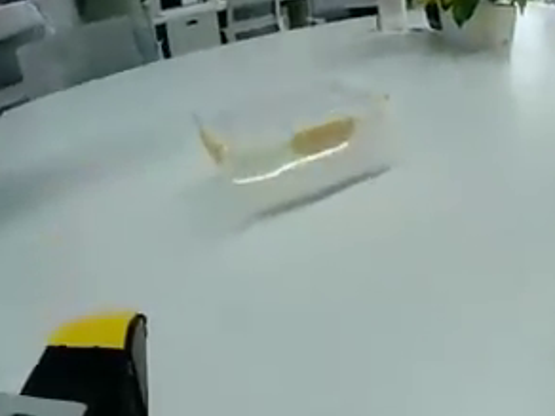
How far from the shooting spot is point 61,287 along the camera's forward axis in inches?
12.61

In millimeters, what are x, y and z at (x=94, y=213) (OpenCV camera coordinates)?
(-206, 14, 419)

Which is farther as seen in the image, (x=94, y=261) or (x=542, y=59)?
(x=542, y=59)

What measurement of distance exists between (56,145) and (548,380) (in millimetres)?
730

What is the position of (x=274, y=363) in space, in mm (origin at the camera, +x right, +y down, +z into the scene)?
(-5, 96, 236)

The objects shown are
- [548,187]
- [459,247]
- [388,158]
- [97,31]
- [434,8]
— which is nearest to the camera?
[459,247]

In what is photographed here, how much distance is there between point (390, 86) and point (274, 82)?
224 mm

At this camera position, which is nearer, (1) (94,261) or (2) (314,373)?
(2) (314,373)

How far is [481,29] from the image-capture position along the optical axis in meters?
0.72

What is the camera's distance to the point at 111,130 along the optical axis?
0.64 meters

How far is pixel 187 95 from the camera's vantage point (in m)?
0.74

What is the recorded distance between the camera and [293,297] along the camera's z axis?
281mm

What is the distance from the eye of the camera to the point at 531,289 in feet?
0.77

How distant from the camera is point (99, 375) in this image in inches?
3.28

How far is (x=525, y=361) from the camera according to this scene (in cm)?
19.1

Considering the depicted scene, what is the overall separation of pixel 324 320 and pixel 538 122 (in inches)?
15.57

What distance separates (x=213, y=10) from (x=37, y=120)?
252.9cm

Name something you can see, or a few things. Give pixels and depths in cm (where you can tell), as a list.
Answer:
- big white worktop (390, 293): 26.6 cm
- clear plastic food container (291, 137)
